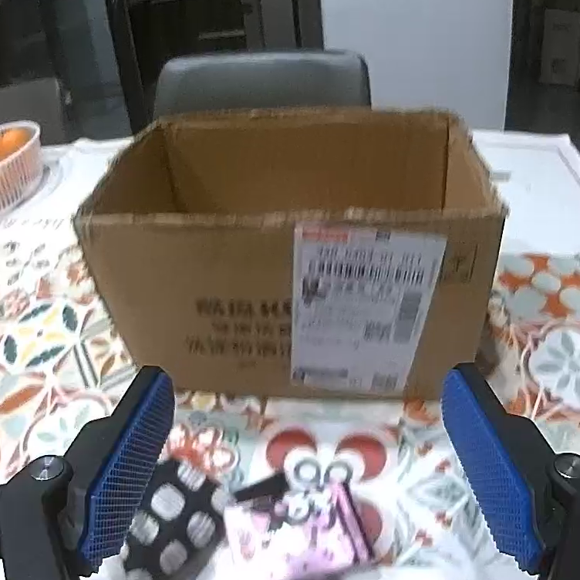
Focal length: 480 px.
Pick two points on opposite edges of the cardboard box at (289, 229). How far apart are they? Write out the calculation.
Actual size ≈ 20.3 cm
Edges: (287, 396), (291, 109)
Apparent size = √((291 − 287)² + (396 − 109)²) = 287 px
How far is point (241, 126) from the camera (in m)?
0.35
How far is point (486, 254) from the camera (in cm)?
22.5
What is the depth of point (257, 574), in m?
0.19
